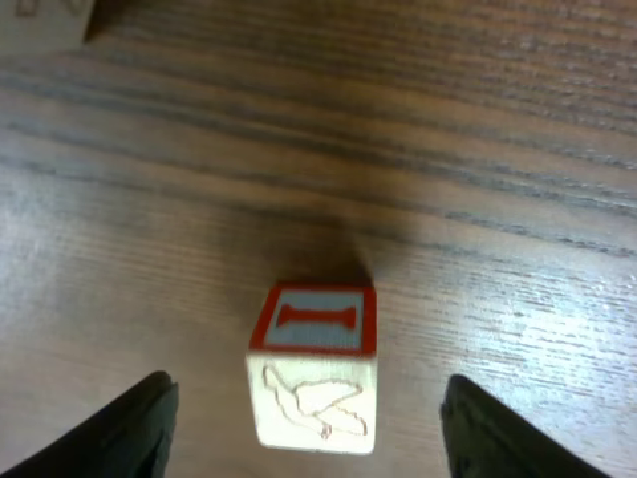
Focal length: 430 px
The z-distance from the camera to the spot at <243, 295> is 0.125 m.
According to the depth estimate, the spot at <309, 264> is 0.118 m from the camera.
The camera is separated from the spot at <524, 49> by 0.089 m.
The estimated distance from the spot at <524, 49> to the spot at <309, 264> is 0.071 m.
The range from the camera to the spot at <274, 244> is 0.117 m.
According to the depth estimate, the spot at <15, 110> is 0.108 m from the camera.
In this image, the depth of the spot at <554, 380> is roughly 0.126 m.
